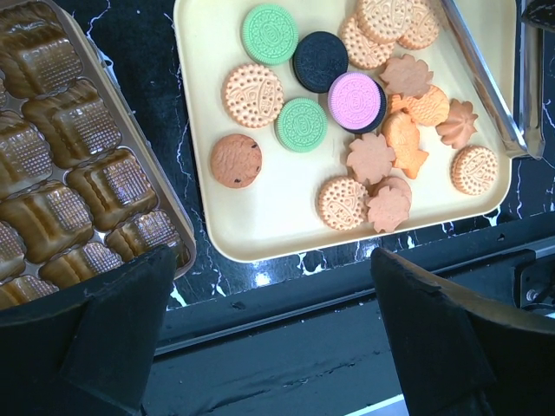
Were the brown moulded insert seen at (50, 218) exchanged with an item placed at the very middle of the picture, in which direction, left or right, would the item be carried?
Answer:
Left
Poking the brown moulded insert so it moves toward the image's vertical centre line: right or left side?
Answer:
Left
